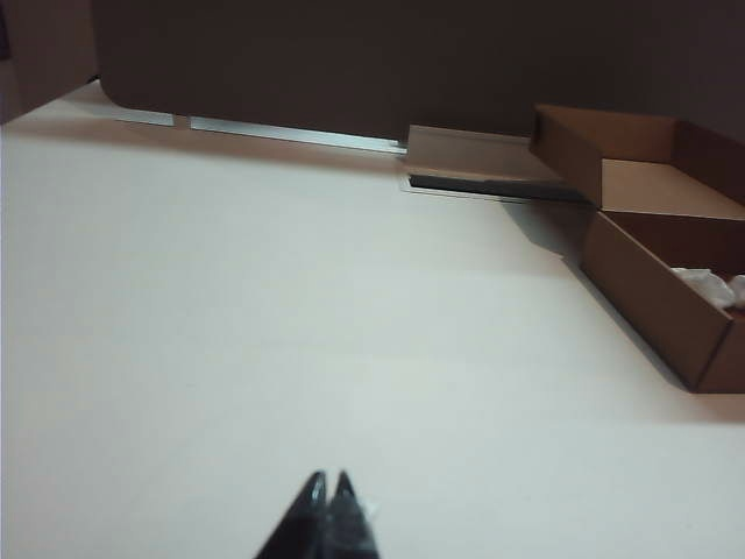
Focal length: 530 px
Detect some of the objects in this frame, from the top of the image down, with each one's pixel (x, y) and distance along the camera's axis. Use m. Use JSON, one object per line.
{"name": "brown cardboard box", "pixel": [667, 192], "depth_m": 0.580}
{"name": "white crumpled paper", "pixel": [711, 287], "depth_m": 0.415}

